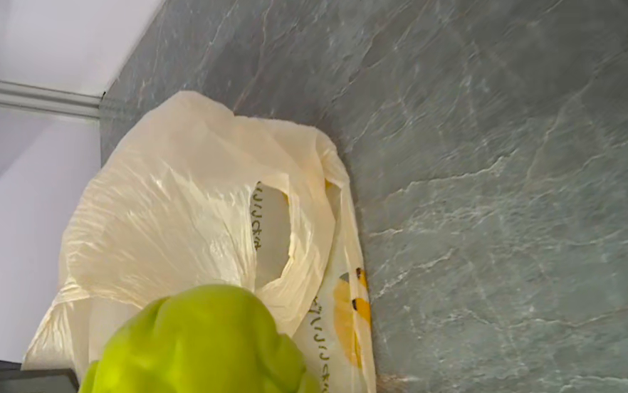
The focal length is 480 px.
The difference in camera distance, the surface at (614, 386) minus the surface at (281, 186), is -8.5 cm.
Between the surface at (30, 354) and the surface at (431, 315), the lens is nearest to the surface at (30, 354).
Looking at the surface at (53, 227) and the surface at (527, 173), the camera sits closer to the surface at (527, 173).
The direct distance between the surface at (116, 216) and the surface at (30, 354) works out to 8.5 cm.
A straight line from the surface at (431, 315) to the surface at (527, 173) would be 8.1 cm long.
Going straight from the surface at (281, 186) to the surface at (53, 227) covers 60.6 cm.
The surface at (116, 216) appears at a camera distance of 25.7 cm.
